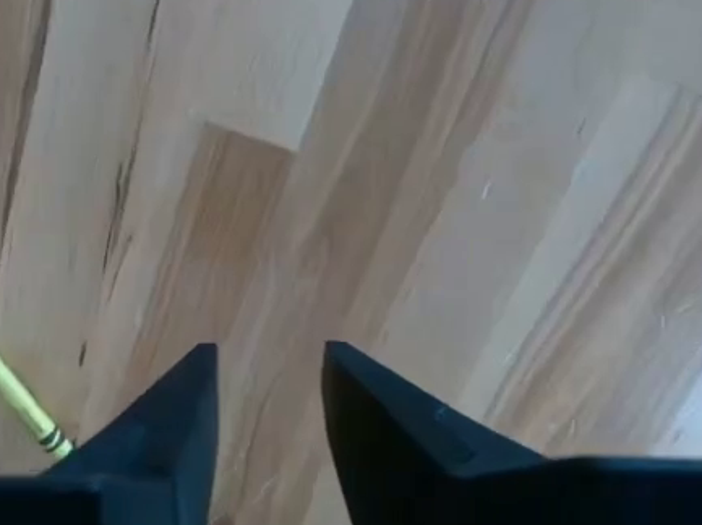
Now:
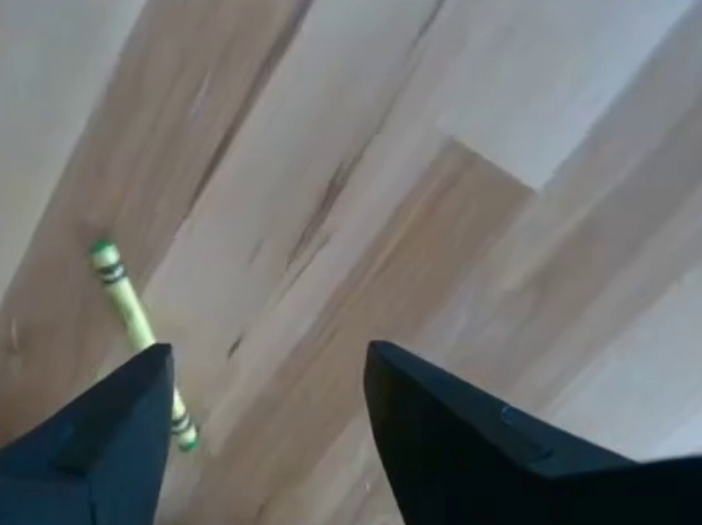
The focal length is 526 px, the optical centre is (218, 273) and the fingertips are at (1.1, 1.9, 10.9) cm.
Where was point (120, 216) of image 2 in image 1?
out of view
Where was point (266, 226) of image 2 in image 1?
[75, 233]
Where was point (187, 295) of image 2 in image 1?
[27, 315]
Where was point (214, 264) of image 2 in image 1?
[40, 282]
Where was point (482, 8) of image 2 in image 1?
out of view
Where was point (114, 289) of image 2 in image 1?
out of view
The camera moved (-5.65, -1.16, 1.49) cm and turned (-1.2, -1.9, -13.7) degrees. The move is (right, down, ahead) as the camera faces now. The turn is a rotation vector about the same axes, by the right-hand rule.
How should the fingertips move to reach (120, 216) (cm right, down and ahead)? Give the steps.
In image 1: out of view, so can't triangulate
Depth by eye ≈ 18.0 cm
Right of the camera = (x − centre x) × depth / focal length = (120 − 218) × 18.0 / 526 = -3.4 cm
Down from the camera = (y − centre y) × depth / focal length = (216 − 273) × 18.0 / 526 = -2.0 cm
Offset = (right, down, depth) − fingertips = (-3.4, -2.0, 18.0) − (1.1, 1.9, 10.9) = (-4.5, -3.9, 7.1) cm
Between the fingers? no
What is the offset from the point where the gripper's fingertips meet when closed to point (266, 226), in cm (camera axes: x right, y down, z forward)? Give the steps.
In image 1: (75, 233)
Lens distortion: small
Corrected for the turn = (75, 233) rotated by (1.2, 1.9, 13.7) degrees = (108, 192)
Disparity in x = 108 − 266 = -158 px
Pixels from centre = 108 − 218 = -110 px
Depth = (focal length × move right − pixels from centre × move ahead) / disparity = (526 × (-5.65) − (-110) × 1.49) / (-158) = (-2971.9 − (-163.9)) / (-158) = -2808 / (-158) = 17.8 cm
Right of the camera = (x − centre x) × depth / focal length = (266 − 218) × 17.8 / 526 = 1.6 cm
Down from the camera = (y − centre y) × depth / focal length = (226 − 273) × 17.8 / 526 = -1.6 cm
Offset = (right, down, depth) − fingertips = (1.6, -1.6, 17.8) − (1.1, 1.9, 10.9) = (0.5, -3.5, 6.9) cm
Between the fingers? no
